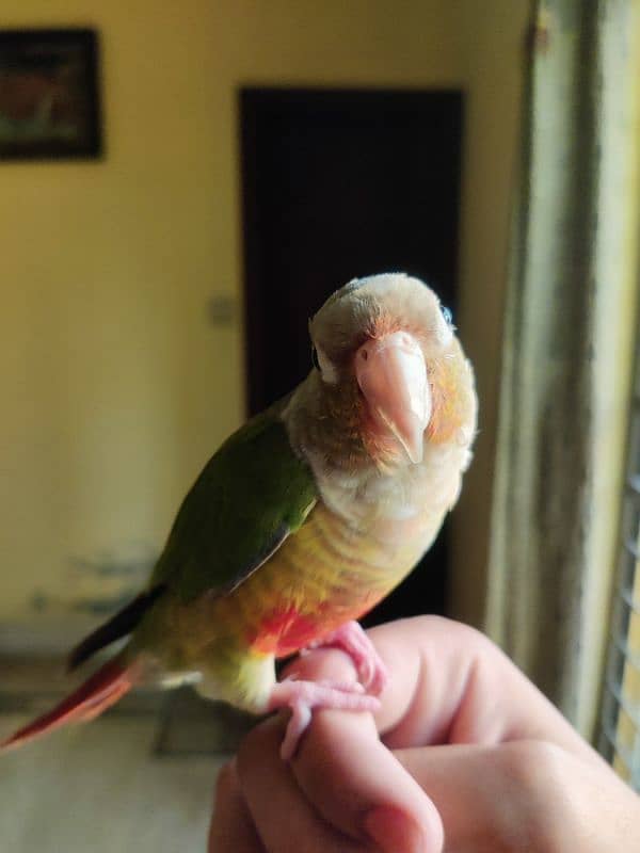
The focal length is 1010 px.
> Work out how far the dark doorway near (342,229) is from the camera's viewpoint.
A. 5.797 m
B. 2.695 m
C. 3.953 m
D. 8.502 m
C.
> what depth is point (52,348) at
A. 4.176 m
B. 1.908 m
A.
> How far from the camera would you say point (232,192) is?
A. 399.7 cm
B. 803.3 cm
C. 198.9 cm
A.
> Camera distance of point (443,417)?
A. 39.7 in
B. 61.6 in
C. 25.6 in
B.
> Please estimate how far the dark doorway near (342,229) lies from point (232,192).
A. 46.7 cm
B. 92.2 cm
A.
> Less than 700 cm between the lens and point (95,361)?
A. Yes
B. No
A.
